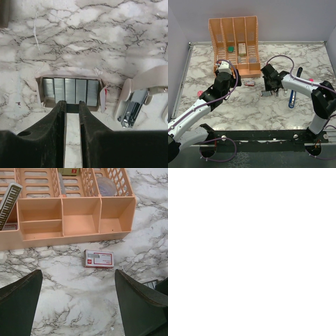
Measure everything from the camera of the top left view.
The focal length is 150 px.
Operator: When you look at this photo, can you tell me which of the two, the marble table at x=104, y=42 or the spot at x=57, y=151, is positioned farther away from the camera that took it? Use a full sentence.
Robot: Of the marble table at x=104, y=42 and the spot at x=57, y=151, the one farther from the camera is the marble table at x=104, y=42.
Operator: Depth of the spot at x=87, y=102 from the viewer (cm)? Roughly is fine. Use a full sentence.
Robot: The camera sees the spot at x=87, y=102 at a depth of 19 cm.
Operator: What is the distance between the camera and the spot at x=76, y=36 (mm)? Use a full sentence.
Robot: The spot at x=76, y=36 is at a depth of 165 mm.
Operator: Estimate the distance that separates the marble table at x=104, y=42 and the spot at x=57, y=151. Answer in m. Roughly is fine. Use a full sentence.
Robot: The marble table at x=104, y=42 and the spot at x=57, y=151 are 0.12 m apart.
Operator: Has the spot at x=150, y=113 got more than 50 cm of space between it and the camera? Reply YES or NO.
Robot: NO.
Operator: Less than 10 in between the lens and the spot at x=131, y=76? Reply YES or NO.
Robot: YES.
